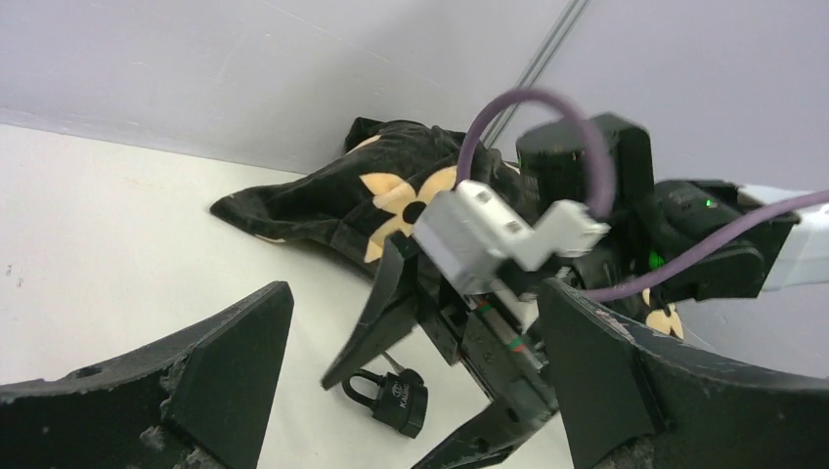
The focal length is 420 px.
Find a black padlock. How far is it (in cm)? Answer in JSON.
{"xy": [398, 405], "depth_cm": 40.7}
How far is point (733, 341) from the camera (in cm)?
72.0
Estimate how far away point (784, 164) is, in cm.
68.6
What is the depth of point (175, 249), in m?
0.45
